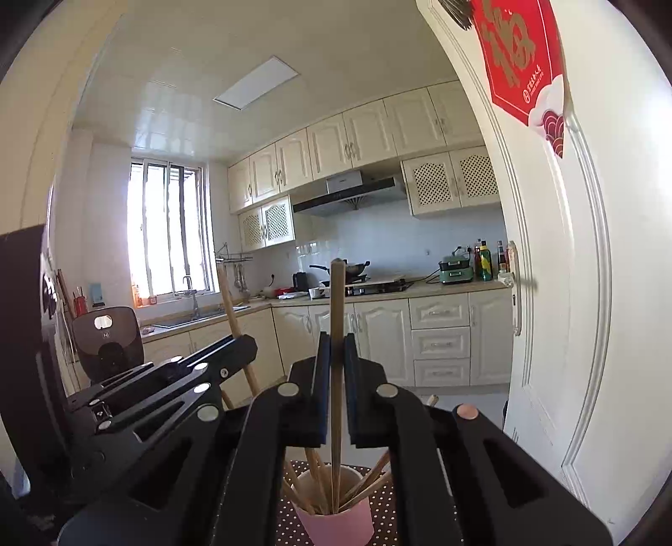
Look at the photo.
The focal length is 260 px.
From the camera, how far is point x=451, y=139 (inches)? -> ~60.9in
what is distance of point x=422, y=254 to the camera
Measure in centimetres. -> ~208.0cm
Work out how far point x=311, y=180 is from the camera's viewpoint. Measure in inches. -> ~82.9in
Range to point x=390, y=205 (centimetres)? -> ~214.9cm
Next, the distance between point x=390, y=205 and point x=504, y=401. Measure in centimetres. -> ~177.7cm
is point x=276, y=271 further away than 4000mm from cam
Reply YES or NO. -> NO
